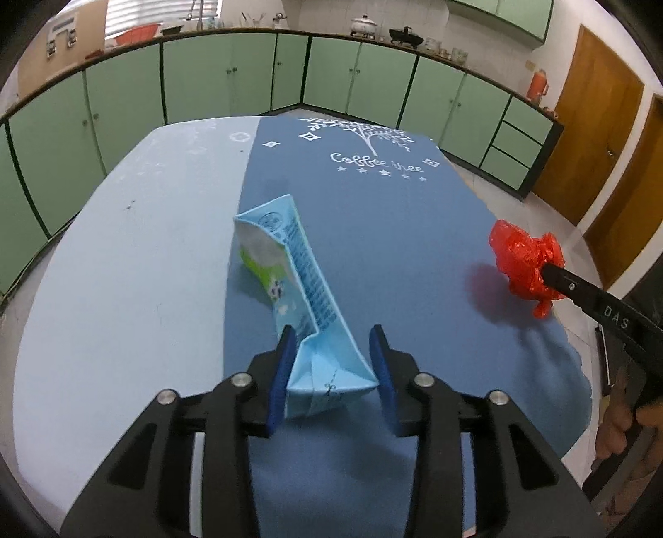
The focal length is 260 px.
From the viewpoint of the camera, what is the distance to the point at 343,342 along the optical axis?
10.7 centimetres

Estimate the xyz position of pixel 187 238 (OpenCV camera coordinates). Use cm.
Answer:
(-12.2, -2.7, 18.5)

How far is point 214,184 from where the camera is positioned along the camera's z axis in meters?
0.236

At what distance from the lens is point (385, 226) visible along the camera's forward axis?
23.3 centimetres

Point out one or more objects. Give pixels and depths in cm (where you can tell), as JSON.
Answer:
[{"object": "blue tablecloth", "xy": [394, 215], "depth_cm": 24.6}, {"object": "wooden door", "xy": [597, 137]}, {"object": "bag", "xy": [524, 259], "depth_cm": 15.1}, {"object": "crushed light-blue milk carton", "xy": [290, 282], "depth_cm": 13.1}]

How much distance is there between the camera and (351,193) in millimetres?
258

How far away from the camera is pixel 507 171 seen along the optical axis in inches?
60.68

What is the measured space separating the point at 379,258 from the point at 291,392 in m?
0.140

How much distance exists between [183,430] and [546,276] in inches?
9.58

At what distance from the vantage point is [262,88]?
1.498 metres

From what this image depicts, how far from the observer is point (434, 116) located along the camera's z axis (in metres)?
1.583

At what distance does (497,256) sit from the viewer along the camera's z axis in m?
0.176

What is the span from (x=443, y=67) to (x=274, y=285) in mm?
2034

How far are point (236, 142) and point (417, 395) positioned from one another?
0.358 meters

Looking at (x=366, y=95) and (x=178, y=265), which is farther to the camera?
(x=366, y=95)

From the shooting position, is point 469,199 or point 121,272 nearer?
point 121,272

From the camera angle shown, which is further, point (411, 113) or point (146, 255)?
point (411, 113)

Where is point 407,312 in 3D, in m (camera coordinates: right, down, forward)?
(0.053, 0.029, 0.175)
